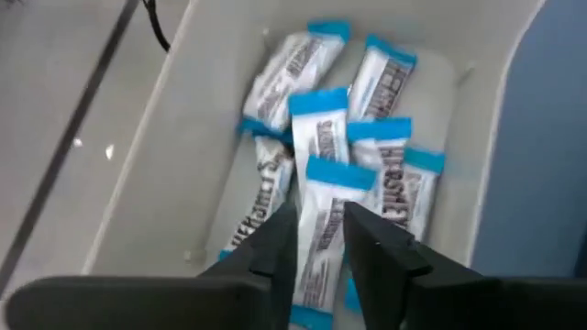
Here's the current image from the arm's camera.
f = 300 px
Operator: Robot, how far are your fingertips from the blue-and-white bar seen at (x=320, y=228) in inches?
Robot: 1.0 inches
